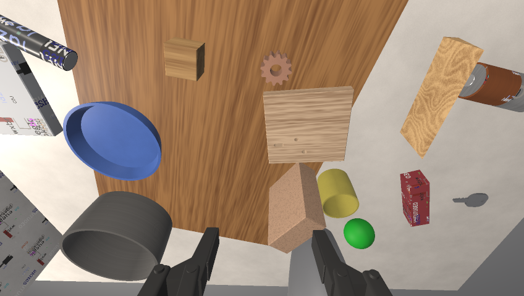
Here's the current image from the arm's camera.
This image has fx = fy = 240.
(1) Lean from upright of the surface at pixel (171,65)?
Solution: 90°
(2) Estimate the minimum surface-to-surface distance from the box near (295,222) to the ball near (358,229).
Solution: 3.9 inches
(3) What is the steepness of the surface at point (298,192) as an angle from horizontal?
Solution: 90°
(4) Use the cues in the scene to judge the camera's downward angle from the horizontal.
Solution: 55°
